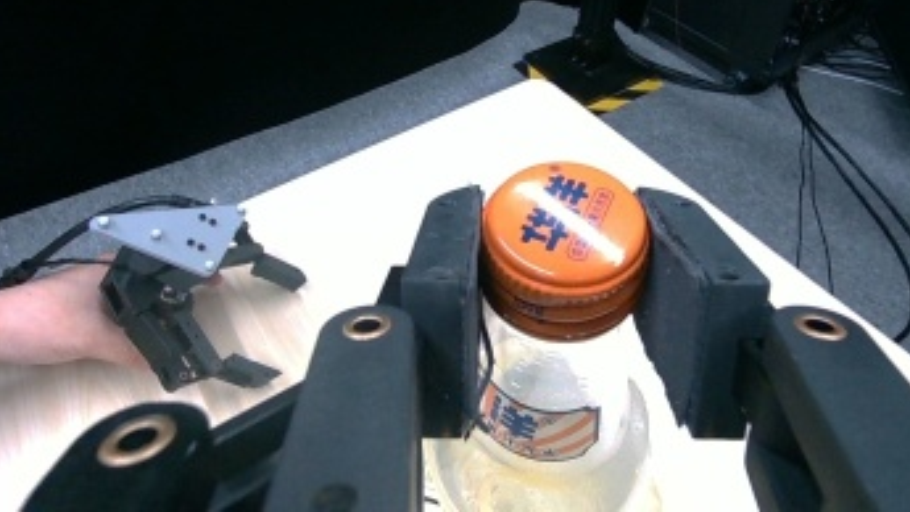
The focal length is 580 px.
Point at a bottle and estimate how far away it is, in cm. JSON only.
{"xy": [560, 368], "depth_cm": 9.3}
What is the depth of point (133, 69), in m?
1.009
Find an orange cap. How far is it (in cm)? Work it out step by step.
Pixel: (565, 228)
Edges: (565, 162), (565, 339)
Size in the image = 339 − 162 = 177 px
Physical size ≈ 2.9 cm
Depth = focal length × physical size / size in the image = 580 × 2.9 / 177 = 9.5 cm
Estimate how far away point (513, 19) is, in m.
1.667
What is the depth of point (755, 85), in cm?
171.4
